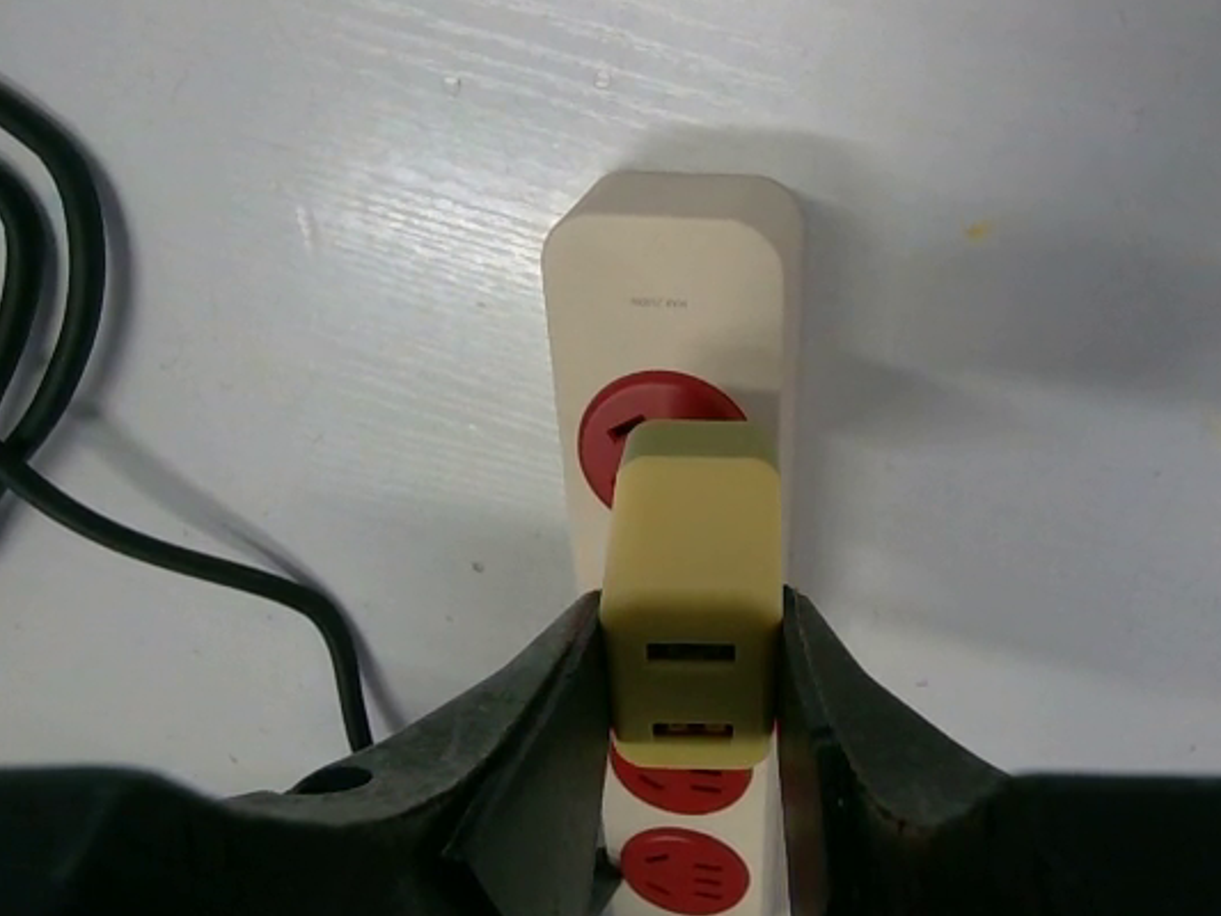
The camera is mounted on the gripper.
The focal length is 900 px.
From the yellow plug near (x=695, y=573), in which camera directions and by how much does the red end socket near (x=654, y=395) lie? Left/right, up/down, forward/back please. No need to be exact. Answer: left: 1 cm; up: 3 cm; forward: 3 cm
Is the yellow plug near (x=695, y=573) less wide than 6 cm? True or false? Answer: true
